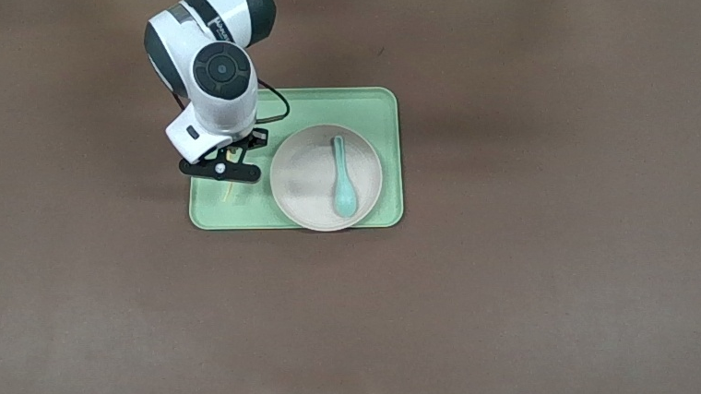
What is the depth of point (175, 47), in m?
0.75
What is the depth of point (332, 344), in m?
1.01
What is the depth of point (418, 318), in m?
1.02
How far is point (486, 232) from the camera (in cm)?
107.1
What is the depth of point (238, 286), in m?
1.05
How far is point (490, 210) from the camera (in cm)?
108.4
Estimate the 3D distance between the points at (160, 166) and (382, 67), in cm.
46.5
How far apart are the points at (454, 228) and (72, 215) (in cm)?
68.5
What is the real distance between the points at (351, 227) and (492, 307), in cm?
27.1
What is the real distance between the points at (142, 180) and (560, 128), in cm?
78.5
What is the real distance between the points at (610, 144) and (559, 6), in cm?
30.0
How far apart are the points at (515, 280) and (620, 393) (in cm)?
23.0
